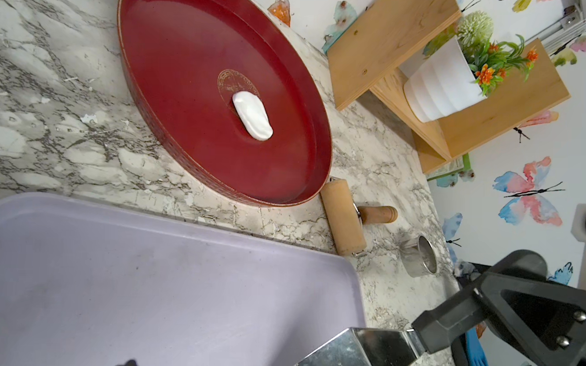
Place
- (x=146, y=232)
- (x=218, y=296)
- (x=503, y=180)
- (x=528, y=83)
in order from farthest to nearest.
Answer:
(x=503, y=180) → (x=528, y=83) → (x=218, y=296) → (x=146, y=232)

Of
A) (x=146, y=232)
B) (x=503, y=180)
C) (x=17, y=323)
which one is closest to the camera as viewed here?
(x=17, y=323)

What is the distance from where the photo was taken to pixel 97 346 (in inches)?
7.07

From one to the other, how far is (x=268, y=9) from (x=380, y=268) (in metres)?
0.465

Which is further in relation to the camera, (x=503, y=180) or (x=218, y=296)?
(x=503, y=180)

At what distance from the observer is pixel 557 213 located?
2.220 ft

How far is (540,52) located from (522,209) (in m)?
0.315

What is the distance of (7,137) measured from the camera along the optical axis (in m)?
0.196

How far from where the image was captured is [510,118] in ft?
2.269

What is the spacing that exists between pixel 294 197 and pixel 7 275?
28.2 cm

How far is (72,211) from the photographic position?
0.201m

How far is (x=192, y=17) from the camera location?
0.382 metres

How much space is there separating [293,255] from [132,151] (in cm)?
19.8

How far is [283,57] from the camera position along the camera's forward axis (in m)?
0.482

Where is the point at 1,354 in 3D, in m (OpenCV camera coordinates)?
(-0.165, 0.091, 0.149)

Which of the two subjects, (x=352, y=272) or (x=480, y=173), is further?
(x=480, y=173)

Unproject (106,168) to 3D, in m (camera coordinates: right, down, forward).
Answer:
(-0.152, -0.010, 0.234)

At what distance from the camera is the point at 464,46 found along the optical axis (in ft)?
2.077

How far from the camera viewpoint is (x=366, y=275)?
44.0 centimetres

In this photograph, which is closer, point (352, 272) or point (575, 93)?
point (352, 272)

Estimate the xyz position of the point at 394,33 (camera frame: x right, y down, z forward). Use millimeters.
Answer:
(166, -228, 526)

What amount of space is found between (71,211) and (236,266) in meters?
0.143

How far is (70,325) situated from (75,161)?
0.113 meters
